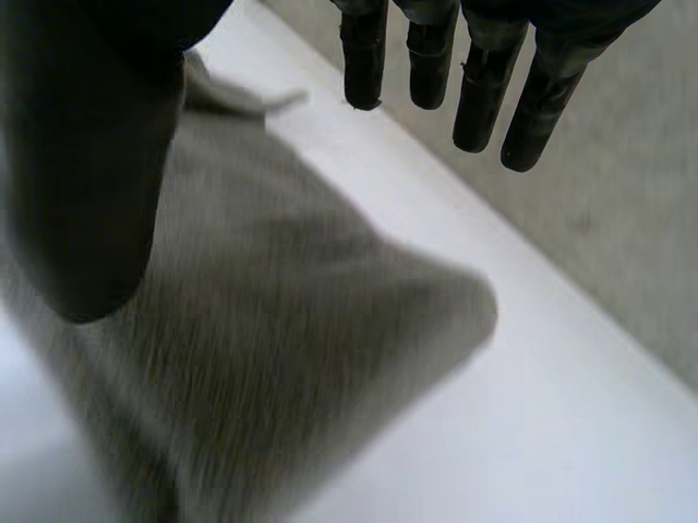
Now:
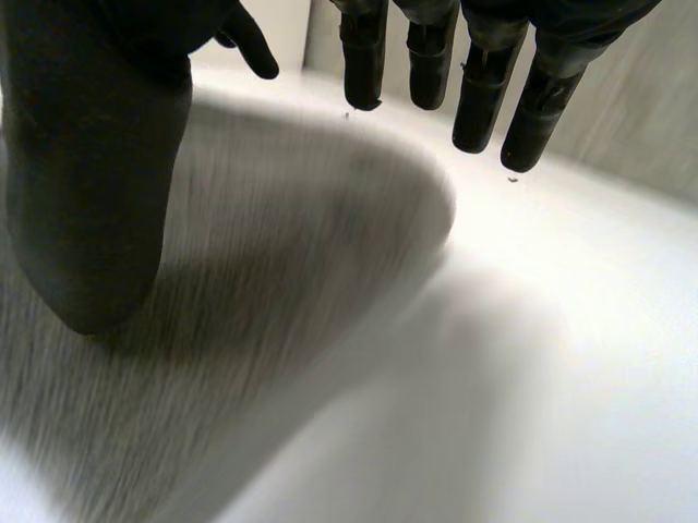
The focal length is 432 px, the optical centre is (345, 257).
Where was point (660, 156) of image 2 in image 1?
[506, 180]
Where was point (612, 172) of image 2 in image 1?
[471, 181]
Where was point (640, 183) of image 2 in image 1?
[487, 197]
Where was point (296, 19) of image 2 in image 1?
out of view
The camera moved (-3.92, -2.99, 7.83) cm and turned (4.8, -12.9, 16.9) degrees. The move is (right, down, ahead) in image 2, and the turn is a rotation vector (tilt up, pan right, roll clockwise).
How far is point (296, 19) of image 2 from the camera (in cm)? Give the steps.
Same point in image 1: out of view, so can't triangulate
Depth ~ 82.5 cm
